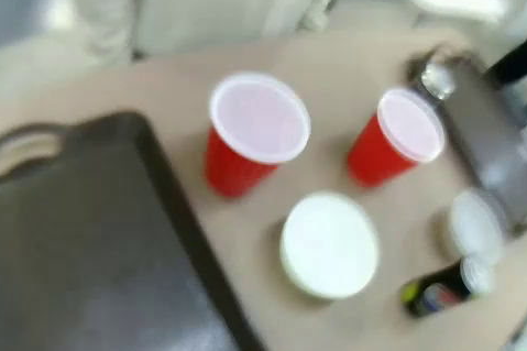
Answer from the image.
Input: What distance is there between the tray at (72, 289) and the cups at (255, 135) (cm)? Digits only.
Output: 23.4
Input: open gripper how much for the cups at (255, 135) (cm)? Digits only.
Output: 9.2
